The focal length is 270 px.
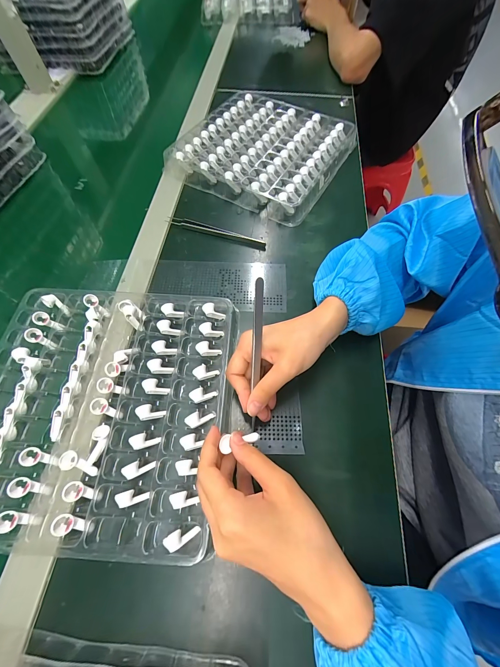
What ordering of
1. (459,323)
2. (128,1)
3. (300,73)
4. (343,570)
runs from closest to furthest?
(343,570)
(459,323)
(300,73)
(128,1)

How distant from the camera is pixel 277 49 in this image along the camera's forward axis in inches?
25.92

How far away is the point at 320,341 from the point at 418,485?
0.303 meters

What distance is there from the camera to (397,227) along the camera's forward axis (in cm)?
33.0

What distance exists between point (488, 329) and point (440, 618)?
0.227m

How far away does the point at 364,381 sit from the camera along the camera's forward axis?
0.990ft

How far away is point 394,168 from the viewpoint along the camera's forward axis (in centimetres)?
99.5

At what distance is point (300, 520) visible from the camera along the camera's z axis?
7.08 inches

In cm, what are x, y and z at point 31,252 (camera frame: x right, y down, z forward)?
(-41.3, -15.2, 51.5)

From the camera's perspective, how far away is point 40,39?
1.981ft

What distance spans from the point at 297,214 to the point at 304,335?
0.833 feet

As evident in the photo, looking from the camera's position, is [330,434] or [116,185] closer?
[330,434]

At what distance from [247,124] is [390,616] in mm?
637

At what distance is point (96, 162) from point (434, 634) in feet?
3.466

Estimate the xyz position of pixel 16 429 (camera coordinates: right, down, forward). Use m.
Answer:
(-0.230, 0.094, 0.270)

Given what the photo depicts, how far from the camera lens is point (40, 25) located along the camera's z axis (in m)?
0.586

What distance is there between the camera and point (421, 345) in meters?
0.359

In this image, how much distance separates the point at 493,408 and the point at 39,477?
0.439 metres

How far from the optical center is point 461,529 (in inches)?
13.01

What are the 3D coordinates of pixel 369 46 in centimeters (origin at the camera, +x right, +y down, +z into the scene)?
(23.4, -56.3, 53.7)

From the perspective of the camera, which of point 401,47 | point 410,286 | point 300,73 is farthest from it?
point 300,73

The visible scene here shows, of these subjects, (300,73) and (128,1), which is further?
(128,1)

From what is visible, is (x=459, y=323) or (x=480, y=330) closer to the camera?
(x=480, y=330)
